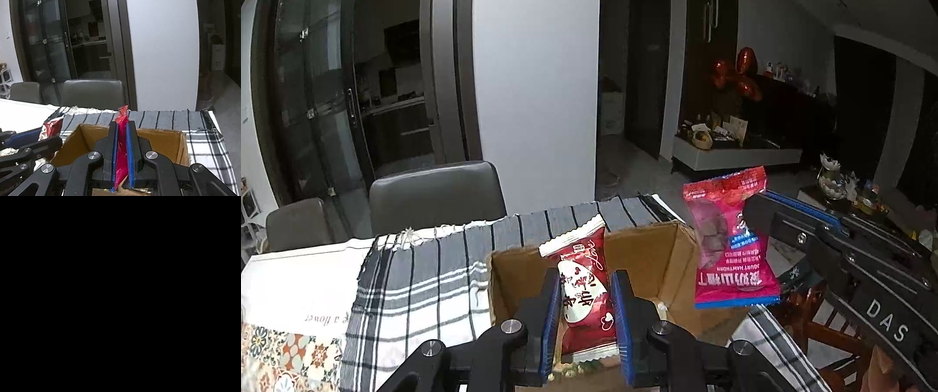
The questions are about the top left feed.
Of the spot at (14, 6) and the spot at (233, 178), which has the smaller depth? The spot at (233, 178)
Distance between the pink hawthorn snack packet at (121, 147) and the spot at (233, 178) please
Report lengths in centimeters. Approx. 36.8 centimetres
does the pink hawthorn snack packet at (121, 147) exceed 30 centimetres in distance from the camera No
